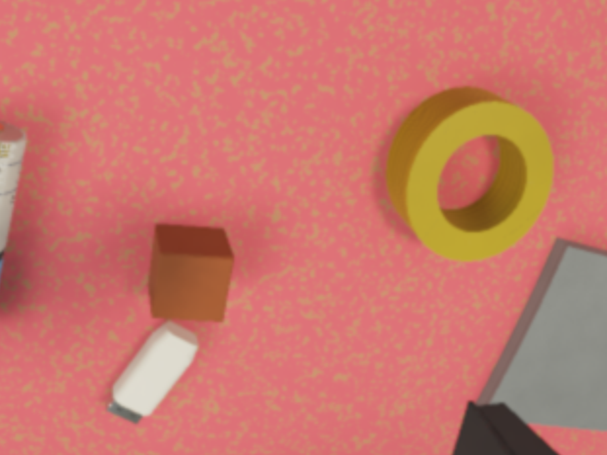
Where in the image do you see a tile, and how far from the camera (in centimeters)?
[586, 336], 28.8 centimeters

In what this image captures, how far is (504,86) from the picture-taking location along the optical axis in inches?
9.64

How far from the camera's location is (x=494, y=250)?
246 millimetres

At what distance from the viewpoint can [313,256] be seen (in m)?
0.25

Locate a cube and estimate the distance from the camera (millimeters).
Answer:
[190, 272], 219 millimeters

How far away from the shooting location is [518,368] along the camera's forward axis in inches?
11.22

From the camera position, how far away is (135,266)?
23.8 cm

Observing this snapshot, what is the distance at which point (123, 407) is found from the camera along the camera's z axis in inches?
9.85

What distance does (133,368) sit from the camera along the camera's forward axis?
0.24m

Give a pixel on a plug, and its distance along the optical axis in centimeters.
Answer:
[153, 372], 24.4 centimeters
